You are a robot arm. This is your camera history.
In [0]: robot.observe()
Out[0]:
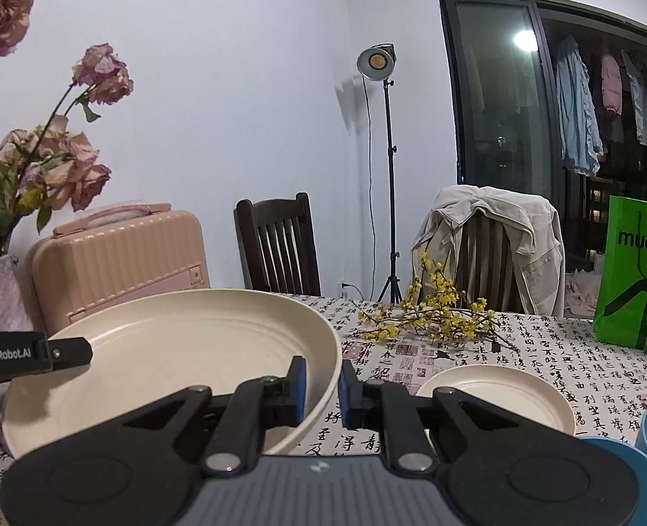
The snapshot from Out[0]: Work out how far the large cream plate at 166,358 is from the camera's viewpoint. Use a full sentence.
The depth of the large cream plate at 166,358 is 0.18m.

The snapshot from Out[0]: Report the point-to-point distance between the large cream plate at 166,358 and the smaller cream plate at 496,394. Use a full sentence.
Between the large cream plate at 166,358 and the smaller cream plate at 496,394, the distance is 0.40m.

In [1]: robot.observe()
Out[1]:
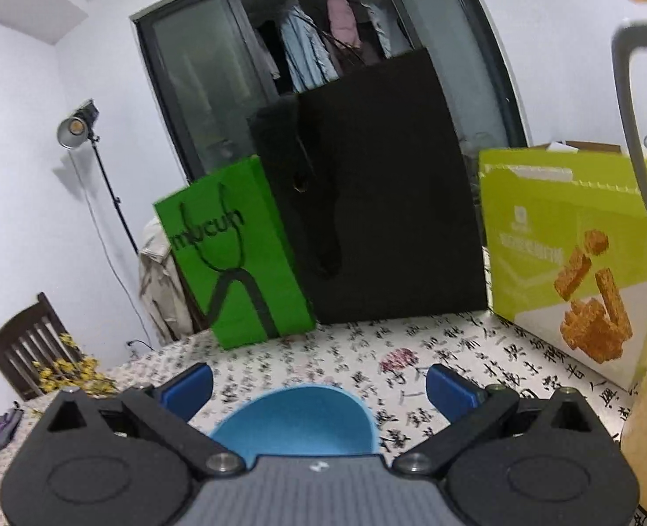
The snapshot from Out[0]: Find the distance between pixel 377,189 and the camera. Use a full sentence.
The depth at pixel 377,189 is 1.79m.

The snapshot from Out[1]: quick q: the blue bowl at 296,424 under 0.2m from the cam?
no

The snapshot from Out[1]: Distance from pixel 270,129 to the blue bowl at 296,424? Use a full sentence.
distance from the blue bowl at 296,424 to pixel 270,129 is roughly 0.35m

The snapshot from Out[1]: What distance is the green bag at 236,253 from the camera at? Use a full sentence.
The depth of the green bag at 236,253 is 0.47m.

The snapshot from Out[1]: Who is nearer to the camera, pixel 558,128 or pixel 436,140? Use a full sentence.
When pixel 558,128 and pixel 436,140 are compared by distance to the camera, the closer is pixel 436,140.

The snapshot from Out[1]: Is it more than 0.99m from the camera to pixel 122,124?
yes

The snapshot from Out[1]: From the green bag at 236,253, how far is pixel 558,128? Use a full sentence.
Going straight from the green bag at 236,253 to pixel 558,128 covers 2.79m.

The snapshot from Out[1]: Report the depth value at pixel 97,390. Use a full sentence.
The distance from the camera to pixel 97,390 is 0.48m.

